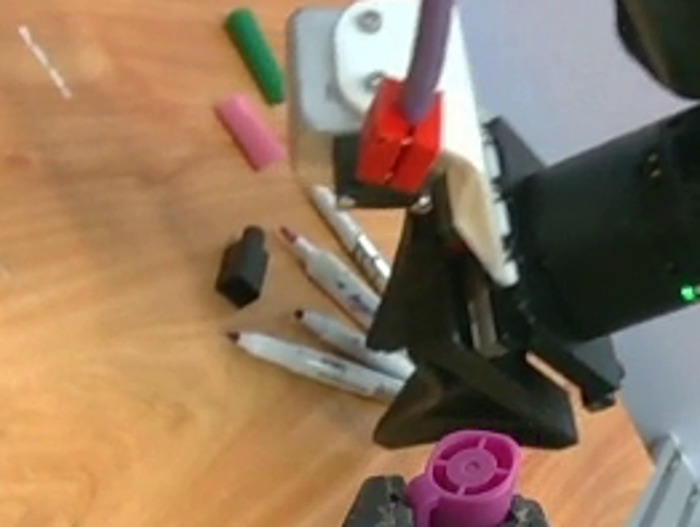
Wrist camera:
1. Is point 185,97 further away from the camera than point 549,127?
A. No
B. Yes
A
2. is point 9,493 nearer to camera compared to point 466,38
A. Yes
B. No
A
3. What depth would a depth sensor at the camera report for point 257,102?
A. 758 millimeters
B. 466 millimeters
B
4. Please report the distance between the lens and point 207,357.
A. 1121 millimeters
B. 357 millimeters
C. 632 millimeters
B
